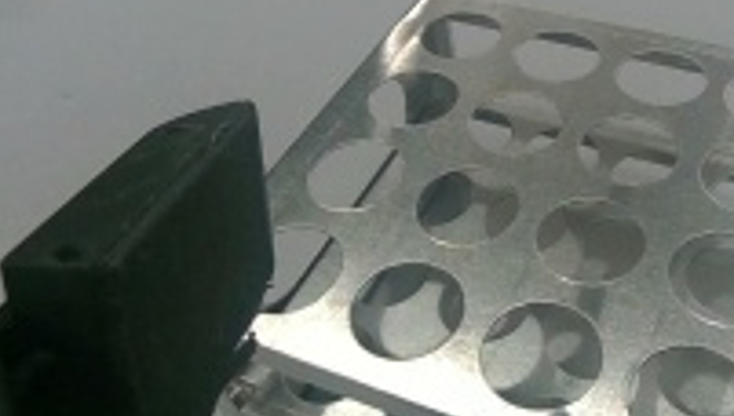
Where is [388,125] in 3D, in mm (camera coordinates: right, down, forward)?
(5, -17, 161)

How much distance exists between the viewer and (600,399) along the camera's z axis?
0.370 ft

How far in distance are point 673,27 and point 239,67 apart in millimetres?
164

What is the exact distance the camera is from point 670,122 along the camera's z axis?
0.146 metres

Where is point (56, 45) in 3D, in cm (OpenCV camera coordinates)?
(-12.0, -6.5, 33.6)

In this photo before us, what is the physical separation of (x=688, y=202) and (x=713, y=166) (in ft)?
0.037

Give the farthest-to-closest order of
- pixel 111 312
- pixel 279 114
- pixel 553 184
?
pixel 279 114
pixel 553 184
pixel 111 312

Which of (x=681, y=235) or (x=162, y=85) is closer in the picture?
(x=681, y=235)

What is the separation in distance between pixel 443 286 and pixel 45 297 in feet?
0.252

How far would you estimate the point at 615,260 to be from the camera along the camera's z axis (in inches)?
5.14

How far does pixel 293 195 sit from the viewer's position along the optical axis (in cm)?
15.3

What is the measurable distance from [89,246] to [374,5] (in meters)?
0.263

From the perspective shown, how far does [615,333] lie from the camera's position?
4.67 inches

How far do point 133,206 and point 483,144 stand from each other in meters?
0.089

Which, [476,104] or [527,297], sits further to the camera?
[476,104]

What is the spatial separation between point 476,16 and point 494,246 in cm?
7.0

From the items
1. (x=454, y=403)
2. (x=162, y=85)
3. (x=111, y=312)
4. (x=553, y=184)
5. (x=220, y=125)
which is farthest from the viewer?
(x=162, y=85)

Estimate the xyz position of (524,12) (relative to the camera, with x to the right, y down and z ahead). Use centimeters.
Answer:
(3.7, -4.6, 18.0)

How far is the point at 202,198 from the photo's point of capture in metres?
0.085

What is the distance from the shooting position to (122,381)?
0.073m

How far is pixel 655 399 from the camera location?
4.40 inches

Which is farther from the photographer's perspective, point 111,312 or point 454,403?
point 454,403

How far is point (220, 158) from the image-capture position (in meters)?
0.089
